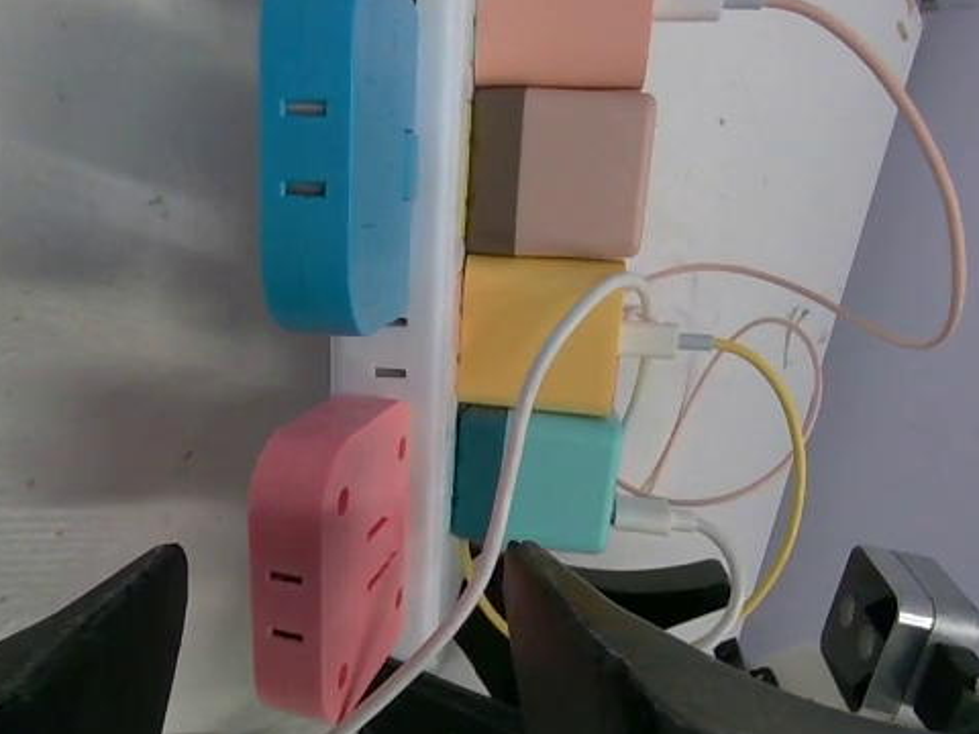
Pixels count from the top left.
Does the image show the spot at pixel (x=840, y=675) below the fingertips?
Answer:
Yes.
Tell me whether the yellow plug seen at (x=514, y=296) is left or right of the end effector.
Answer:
Confirmed: right.
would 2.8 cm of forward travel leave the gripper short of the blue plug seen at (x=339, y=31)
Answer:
yes
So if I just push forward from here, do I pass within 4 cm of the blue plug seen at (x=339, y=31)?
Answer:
no
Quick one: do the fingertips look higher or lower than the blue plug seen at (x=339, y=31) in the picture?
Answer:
The fingertips are lower in the picture.
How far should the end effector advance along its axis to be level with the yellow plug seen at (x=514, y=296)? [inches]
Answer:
Approx. 3.0 in.
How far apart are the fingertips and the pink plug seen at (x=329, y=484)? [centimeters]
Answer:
approx 1.4 cm
